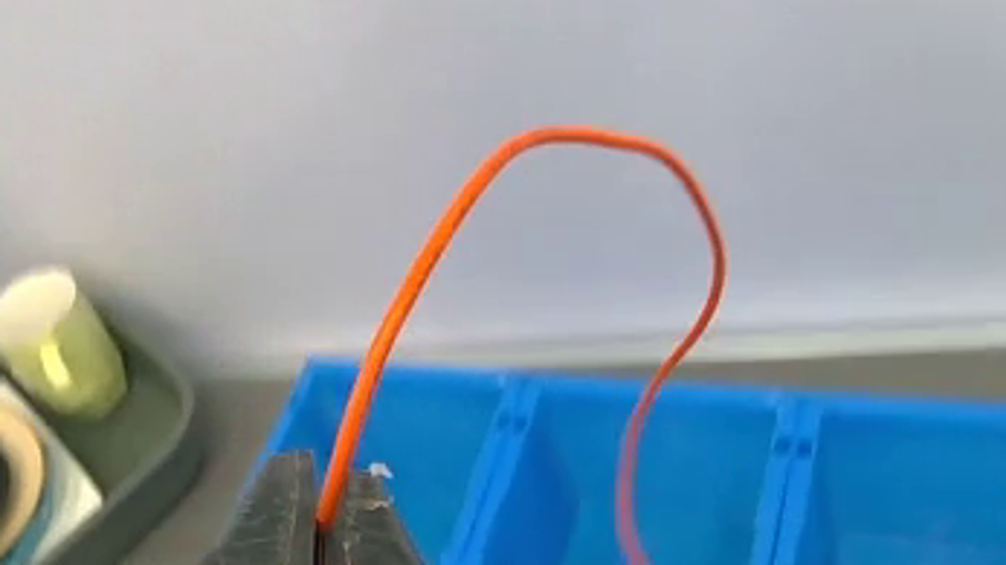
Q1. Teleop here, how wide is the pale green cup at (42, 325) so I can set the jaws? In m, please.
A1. That'd be about 0.078 m.

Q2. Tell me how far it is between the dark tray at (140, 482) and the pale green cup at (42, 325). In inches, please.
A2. About 6.2 in apart.

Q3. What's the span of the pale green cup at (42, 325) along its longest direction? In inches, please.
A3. I'd say 4.9 in.

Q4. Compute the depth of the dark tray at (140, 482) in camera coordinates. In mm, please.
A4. 797 mm from the camera.

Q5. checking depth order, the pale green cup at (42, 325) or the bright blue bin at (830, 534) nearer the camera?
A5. The closer one is the bright blue bin.

